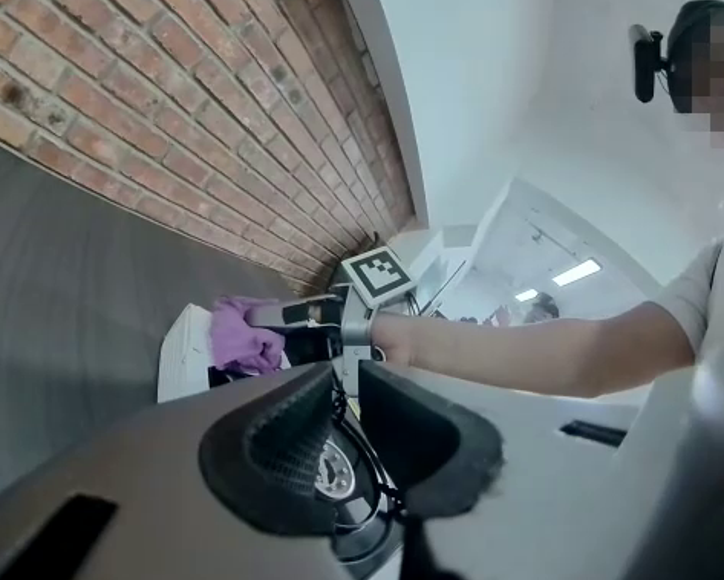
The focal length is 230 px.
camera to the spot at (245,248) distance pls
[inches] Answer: Roughly 25.8 inches.
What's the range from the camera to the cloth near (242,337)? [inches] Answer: Roughly 9.1 inches.
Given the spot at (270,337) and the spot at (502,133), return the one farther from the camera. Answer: The spot at (502,133).
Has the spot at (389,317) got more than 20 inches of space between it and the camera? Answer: Nope.
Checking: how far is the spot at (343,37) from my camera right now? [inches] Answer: Roughly 14.5 inches.
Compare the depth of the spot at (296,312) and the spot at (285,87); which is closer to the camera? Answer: The spot at (296,312).
